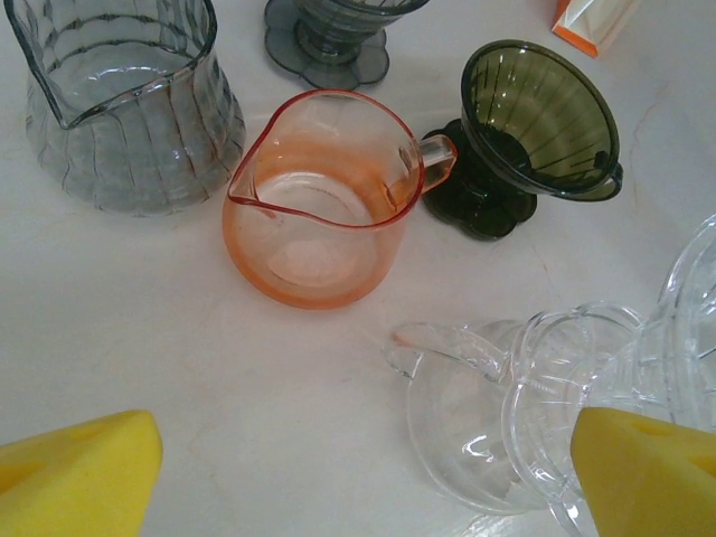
pixel [276, 458] z-depth (inches) = 9
pixel [139, 418] z-depth (inches) = 3
pixel [222, 349] z-depth (inches) = 9
pixel [48, 87] z-depth (inches) = 6
pixel [149, 434] z-depth (inches) = 4
